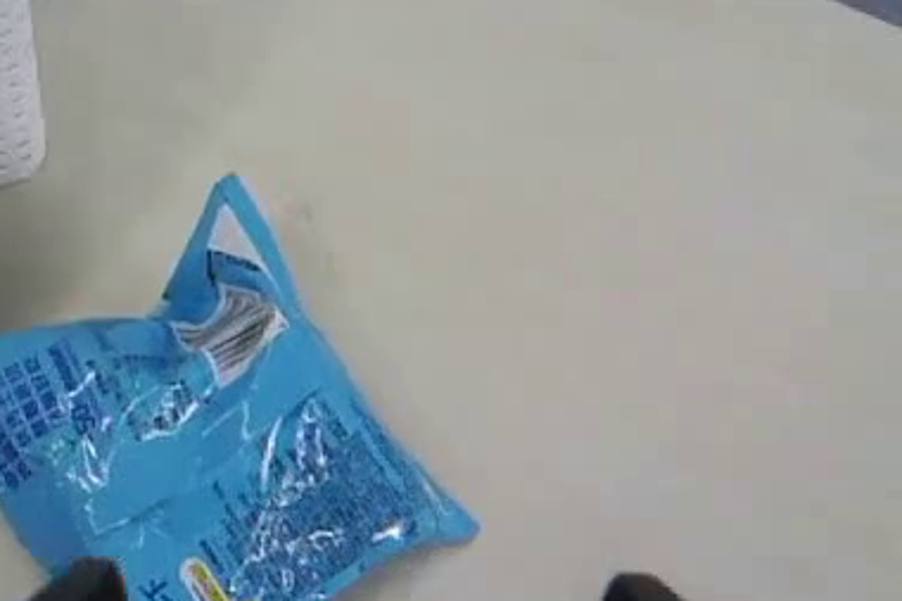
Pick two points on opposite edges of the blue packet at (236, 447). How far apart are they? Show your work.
Real span ≈ 9.9 cm
Edge pixels: (40, 560), (353, 381)
Apparent span = √((353 - 40)² + (560 - 381)²) = 361 px
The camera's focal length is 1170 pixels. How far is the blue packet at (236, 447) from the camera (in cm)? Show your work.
Distance from the camera = focal length · real span / apparent span = 1170 · 9.9 / 361 = 32.1 cm
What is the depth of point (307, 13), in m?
0.46
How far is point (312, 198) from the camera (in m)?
0.42
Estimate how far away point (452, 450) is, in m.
0.37
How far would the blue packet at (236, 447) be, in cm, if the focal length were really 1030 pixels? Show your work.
Distance from the camera = focal length · real span / apparent span = 1030 · 9.9 / 361 = 28.2 cm
